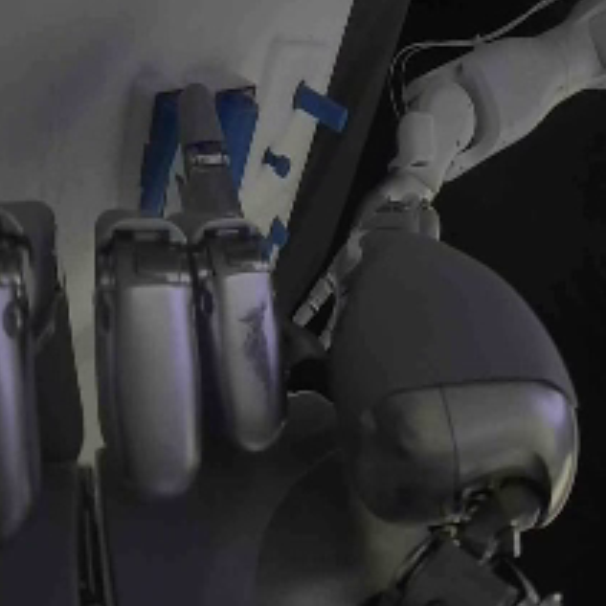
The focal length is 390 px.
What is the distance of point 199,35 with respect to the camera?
6.11 inches

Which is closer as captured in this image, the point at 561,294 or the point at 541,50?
the point at 541,50

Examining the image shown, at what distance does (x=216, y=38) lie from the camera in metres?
0.167

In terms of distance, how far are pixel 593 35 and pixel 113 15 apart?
619 mm

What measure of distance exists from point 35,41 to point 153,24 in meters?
0.053

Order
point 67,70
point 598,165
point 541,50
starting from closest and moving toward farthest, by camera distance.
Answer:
point 67,70, point 541,50, point 598,165

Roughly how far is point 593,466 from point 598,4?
1.214m

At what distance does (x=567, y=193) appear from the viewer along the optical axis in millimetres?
1013

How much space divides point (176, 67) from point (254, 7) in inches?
2.51

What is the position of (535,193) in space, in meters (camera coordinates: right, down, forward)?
(0.714, -0.231, 1.037)

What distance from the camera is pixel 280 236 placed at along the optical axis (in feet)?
1.179

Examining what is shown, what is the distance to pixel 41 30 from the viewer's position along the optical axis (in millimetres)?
87

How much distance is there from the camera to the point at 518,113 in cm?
45.1

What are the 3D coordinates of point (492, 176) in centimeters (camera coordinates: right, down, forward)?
(58.0, -28.2, 106.1)

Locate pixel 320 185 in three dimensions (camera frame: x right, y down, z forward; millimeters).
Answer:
(24, -127, 509)

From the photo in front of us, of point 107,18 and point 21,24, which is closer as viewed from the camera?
point 21,24

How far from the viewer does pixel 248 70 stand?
0.681ft

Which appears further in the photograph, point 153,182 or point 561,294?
point 561,294

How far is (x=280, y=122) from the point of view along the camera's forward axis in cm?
27.3

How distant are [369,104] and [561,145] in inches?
31.49

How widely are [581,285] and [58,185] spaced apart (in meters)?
1.331

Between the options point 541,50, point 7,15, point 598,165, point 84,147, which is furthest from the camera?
point 598,165

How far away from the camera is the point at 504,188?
41.66 inches
